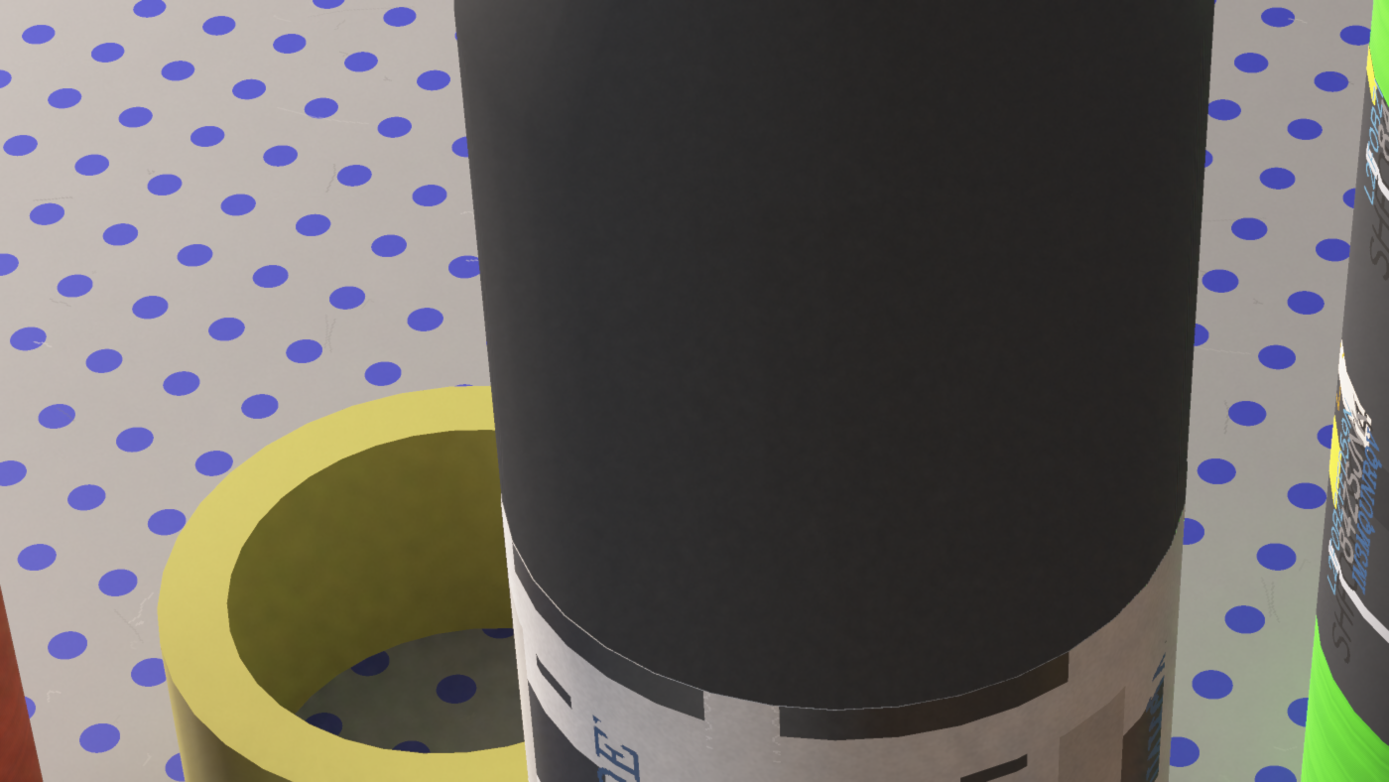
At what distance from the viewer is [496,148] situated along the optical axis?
44.2 centimetres

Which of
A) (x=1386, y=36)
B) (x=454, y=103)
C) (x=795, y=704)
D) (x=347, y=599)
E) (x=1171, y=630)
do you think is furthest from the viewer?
(x=454, y=103)

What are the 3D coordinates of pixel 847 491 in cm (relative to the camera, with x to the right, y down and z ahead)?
(1.7, 1.1, 44.5)

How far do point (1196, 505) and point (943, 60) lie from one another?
0.315m

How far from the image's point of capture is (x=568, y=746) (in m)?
0.501

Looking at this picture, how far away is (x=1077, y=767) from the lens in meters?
0.491

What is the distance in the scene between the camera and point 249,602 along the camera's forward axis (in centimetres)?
65.8

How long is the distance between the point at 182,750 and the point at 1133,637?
21.3 centimetres

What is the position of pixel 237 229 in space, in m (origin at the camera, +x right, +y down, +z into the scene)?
(-0.092, -0.033, 0.790)

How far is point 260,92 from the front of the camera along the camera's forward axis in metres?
0.824

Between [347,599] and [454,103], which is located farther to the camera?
[454,103]

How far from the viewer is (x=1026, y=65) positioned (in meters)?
0.419

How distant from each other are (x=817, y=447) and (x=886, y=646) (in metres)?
0.033

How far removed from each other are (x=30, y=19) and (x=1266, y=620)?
314 mm

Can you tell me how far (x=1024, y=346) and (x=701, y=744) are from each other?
0.073 meters

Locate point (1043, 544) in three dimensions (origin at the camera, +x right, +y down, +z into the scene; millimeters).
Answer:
(41, 18, 460)

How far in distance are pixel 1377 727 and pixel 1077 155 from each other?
220 millimetres

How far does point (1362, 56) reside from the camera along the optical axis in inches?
32.25

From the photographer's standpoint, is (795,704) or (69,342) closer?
(795,704)

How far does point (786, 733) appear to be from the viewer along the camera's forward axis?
473mm

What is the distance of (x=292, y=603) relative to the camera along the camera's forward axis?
67.4cm

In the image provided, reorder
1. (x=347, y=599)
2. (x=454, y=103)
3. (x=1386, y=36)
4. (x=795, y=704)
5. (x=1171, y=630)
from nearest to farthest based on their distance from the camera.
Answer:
(x=795, y=704) → (x=1171, y=630) → (x=1386, y=36) → (x=347, y=599) → (x=454, y=103)

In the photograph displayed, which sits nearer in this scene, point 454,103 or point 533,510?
point 533,510
